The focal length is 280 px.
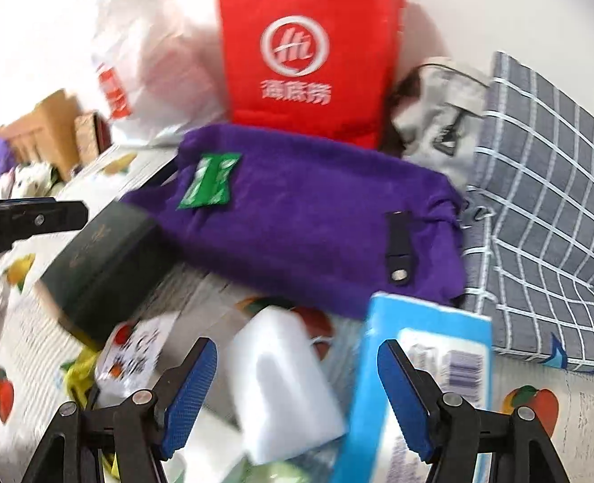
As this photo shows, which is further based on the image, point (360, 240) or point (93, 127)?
point (93, 127)

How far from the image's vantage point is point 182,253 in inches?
9.24

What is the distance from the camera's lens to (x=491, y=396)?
0.371 ft

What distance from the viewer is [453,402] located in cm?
6.2

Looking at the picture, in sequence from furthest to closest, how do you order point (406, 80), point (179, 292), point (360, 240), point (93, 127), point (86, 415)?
point (93, 127), point (406, 80), point (360, 240), point (179, 292), point (86, 415)

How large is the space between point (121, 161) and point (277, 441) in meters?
0.475

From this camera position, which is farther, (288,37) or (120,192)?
(120,192)

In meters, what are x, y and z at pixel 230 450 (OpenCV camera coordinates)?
(-0.036, 0.110, 0.112)

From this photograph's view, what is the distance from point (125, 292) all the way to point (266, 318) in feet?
0.434

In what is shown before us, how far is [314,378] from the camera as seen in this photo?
0.418ft

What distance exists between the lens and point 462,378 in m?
0.122

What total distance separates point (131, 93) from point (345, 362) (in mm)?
432

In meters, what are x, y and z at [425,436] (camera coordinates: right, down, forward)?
(0.037, 0.054, 0.057)

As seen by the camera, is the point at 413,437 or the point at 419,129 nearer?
the point at 413,437

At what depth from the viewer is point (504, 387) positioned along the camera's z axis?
16.0cm

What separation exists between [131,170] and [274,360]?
1.280ft

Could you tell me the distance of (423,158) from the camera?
0.314 m

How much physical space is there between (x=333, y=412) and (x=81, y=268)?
0.679ft

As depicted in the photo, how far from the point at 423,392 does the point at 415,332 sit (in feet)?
0.258

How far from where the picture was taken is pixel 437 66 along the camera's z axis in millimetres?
252

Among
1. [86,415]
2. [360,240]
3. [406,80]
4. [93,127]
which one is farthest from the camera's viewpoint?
[93,127]

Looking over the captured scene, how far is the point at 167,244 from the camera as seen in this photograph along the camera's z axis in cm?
22.6

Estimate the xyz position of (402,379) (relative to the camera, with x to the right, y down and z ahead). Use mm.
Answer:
(36, 46, 80)
